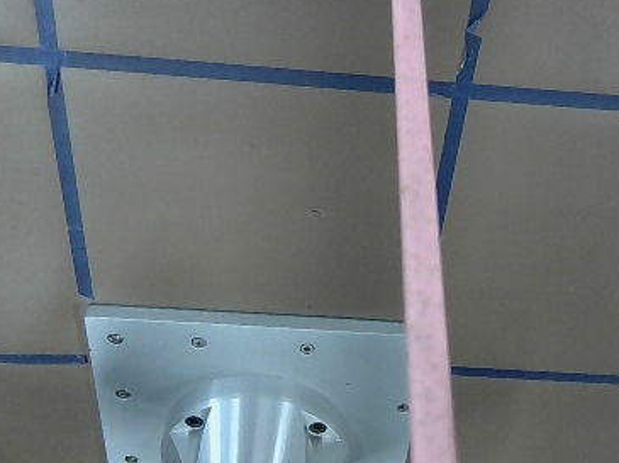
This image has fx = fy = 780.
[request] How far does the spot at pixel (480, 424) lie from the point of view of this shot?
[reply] about 25.4 inches
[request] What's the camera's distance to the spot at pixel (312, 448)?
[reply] about 23.2 inches
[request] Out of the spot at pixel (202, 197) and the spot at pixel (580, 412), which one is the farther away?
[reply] the spot at pixel (580, 412)
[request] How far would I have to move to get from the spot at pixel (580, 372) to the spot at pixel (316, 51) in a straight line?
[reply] about 13.2 inches
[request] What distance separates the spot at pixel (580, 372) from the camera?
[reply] about 23.7 inches
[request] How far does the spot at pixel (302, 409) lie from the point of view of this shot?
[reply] about 23.6 inches
